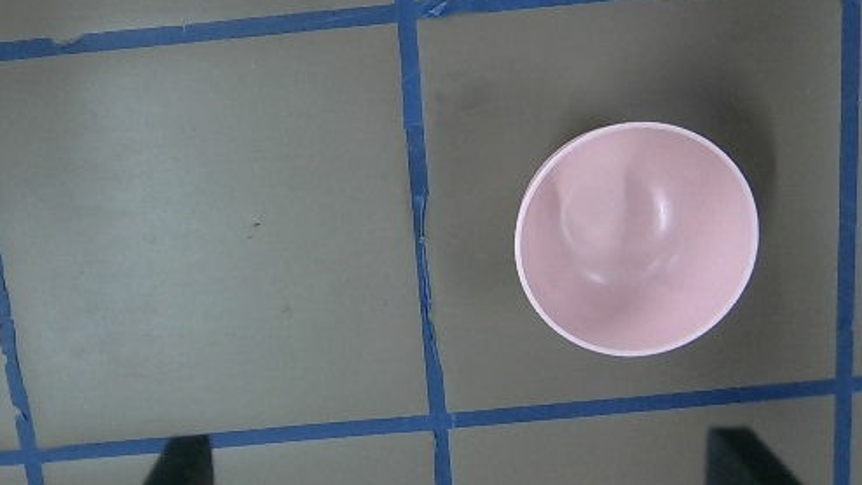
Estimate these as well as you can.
Distance the end effector must still advance to come level with the bowl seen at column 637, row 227?
292 mm
Should the end effector go left or right so it's aligned with the bowl?
right
